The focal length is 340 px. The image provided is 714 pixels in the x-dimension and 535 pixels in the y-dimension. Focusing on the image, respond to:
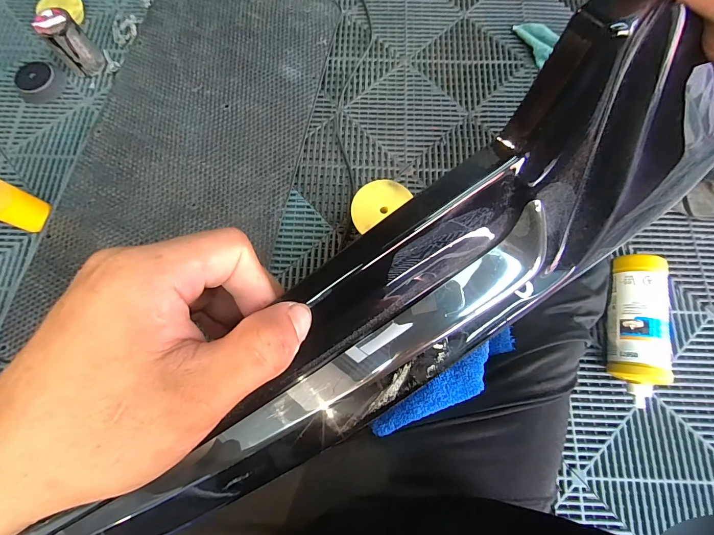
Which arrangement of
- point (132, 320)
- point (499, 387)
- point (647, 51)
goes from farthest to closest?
1. point (499, 387)
2. point (647, 51)
3. point (132, 320)

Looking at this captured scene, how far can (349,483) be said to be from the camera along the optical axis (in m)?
0.438

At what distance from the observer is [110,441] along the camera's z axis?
109 millimetres

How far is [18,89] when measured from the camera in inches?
29.60

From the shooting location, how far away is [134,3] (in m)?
0.808

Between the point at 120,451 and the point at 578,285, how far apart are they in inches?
23.94

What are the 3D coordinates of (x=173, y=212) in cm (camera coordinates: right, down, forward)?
(-36.1, -10.9, 67.5)

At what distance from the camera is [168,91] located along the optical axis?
73.0 cm

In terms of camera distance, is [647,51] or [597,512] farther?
[597,512]

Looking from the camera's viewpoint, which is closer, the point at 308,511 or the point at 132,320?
the point at 132,320

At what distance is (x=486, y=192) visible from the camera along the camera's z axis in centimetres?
16.1

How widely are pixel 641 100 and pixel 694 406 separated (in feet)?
2.264

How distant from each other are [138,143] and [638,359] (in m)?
0.989

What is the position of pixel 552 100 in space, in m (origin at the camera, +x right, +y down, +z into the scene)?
(0.078, -0.066, 0.136)

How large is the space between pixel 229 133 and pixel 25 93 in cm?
47.4

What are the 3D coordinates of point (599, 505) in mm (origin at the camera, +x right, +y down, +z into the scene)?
(387, 379, 545)

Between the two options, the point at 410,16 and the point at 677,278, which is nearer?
the point at 677,278

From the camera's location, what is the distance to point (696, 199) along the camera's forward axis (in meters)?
0.655

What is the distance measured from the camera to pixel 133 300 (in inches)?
4.49

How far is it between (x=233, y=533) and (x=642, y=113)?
549 mm

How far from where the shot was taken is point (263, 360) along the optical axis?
0.400 ft

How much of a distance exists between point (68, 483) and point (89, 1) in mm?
1152

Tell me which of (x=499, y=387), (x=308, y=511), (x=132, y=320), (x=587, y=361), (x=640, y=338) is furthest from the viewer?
(x=587, y=361)
